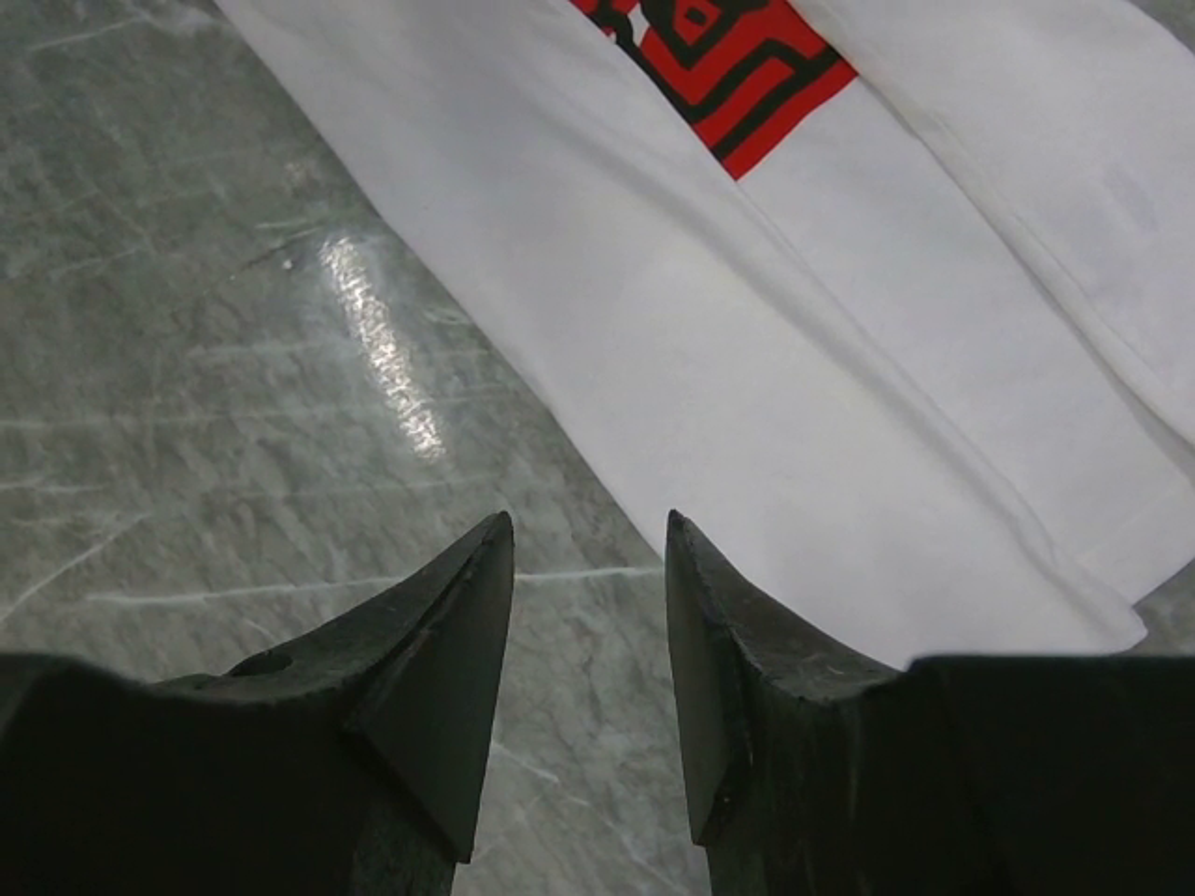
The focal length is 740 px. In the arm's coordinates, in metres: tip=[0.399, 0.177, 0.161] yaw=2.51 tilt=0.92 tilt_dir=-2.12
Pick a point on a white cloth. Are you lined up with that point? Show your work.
White cloth: pixel (807, 355)
Going straight down, the gripper lands at: (642, 504)
Offset right in the picture ≈ 0.065 m
Offset up in the picture ≈ 0.059 m
Picture right, in the arm's axes = (cos(yaw), sin(yaw)) = (cos(2.51), sin(2.51)) = (-0.807, 0.590)
Picture up, in the arm's axes = (-sin(yaw), cos(yaw)) = (-0.590, -0.807)
Move = offset right × picture right + offset up × picture up = 0.065 × (-0.807, 0.590) + 0.059 × (-0.590, -0.807) = (-0.087, -0.009) m
New position = tip + move = (0.399, 0.177) + (-0.087, -0.009) = (0.312, 0.168) m
Distance to move = √((-0.087)² + (-0.009)²) = 0.087 m
Lined up (within 0.02 m)? 0.087 ≥ 0.02, so no
